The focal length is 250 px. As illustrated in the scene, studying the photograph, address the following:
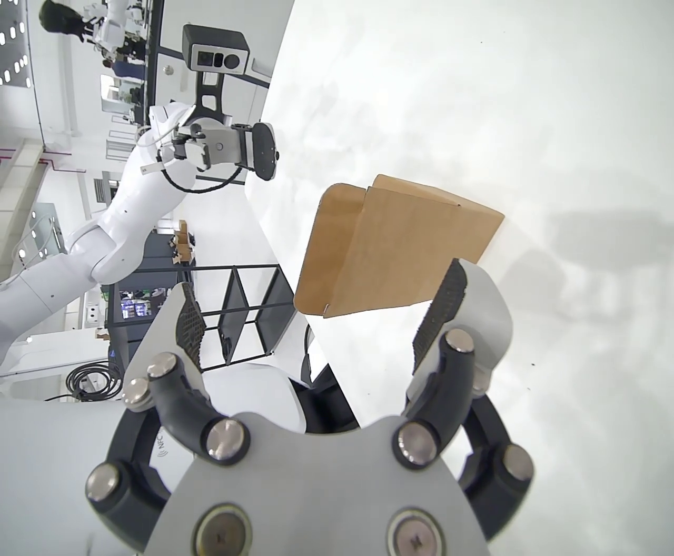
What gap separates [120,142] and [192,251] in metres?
2.661

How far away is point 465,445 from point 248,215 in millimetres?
2666

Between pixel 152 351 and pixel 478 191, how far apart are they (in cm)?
25.9

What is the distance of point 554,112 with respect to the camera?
0.176 meters

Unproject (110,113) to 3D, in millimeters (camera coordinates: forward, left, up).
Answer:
(4340, 4023, 2763)

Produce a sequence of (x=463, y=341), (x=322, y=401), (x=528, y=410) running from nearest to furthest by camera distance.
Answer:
(x=463, y=341) → (x=528, y=410) → (x=322, y=401)

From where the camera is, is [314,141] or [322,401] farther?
[322,401]

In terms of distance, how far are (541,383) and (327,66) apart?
48.2 cm

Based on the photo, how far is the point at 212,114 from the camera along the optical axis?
0.341 metres

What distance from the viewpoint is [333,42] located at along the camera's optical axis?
37.0 cm

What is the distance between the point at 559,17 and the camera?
0.536ft

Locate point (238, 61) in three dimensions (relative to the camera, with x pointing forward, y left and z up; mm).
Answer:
(280, 105, 233)

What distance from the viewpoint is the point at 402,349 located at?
0.998 feet

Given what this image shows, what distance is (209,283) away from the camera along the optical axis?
375.3 centimetres

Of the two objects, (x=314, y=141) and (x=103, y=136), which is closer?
(x=314, y=141)

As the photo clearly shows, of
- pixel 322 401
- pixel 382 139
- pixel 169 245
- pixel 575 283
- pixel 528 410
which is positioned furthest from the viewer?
pixel 169 245

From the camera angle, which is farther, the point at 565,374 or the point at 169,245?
the point at 169,245

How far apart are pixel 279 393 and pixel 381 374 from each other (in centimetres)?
22.4

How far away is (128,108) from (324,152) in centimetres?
601.4

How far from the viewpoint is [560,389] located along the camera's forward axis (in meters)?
0.180

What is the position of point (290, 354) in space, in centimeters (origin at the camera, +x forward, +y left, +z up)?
(193.2, 30.5, -68.5)

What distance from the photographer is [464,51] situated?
0.226 meters

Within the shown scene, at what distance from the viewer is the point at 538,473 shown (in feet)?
0.622
